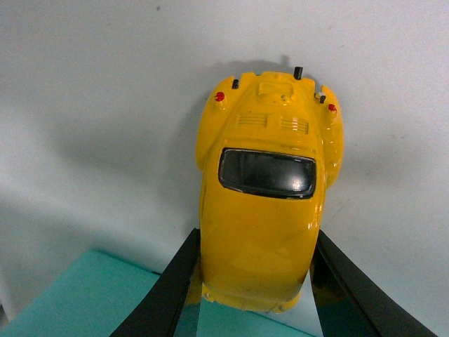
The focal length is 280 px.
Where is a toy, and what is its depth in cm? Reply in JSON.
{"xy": [263, 203], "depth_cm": 7.6}
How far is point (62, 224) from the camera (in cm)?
16.5
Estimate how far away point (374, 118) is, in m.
0.096
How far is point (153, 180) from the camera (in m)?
0.133
